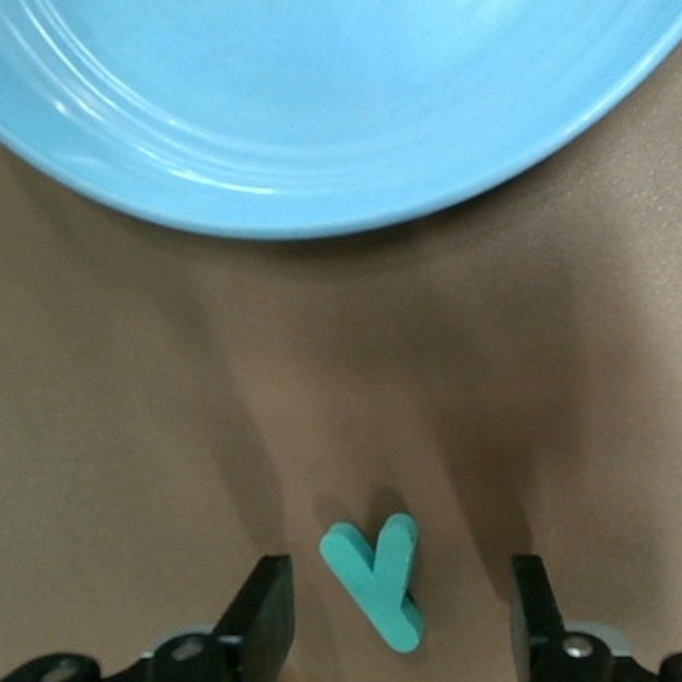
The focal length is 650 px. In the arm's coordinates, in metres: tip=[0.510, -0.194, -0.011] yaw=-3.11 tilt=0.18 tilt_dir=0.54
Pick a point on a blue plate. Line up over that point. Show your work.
Blue plate: at (225, 85)
Spot straight below the gripper: (399, 588)
Error right in the picture ≈ -0.036 m
Error up in the picture ≈ 0.123 m
Picture right, in the arm's axes = (cos(yaw), sin(yaw)) = (cos(-3.11), sin(-3.11)) = (-1.000, -0.032)
Picture up, in the arm's axes = (-sin(yaw), cos(yaw)) = (0.032, -1.000)
Move = error right × picture right + error up × picture up = -0.036 × (-1.000, -0.032) + 0.123 × (0.032, -1.000) = (0.040, -0.122) m
New position = tip + move = (0.510, -0.194) + (0.040, -0.122) = (0.550, -0.316) m
Length of the move = √(0.040² + (-0.122)²) = 0.128 m
Lined up before the move (within 0.02 m)? 0.128 ≥ 0.02, so no
